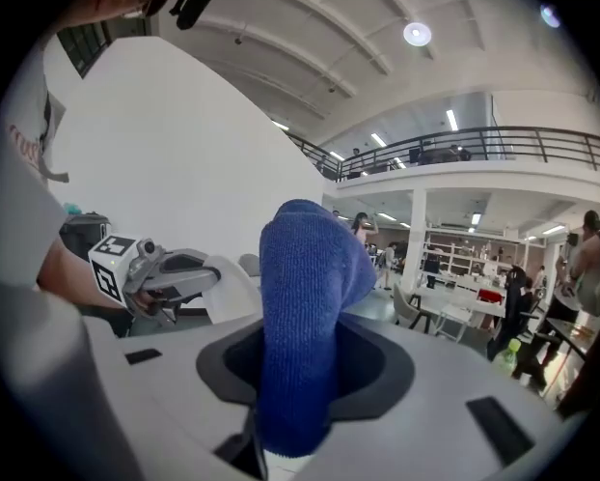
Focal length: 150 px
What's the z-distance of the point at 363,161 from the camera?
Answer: Roughly 3.96 meters.
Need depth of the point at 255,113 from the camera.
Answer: Roughly 1.47 meters.
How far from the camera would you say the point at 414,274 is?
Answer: Roughly 2.29 meters.
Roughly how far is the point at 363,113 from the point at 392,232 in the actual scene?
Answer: Roughly 5.33 meters.
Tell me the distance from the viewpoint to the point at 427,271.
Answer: Roughly 2.25 meters.
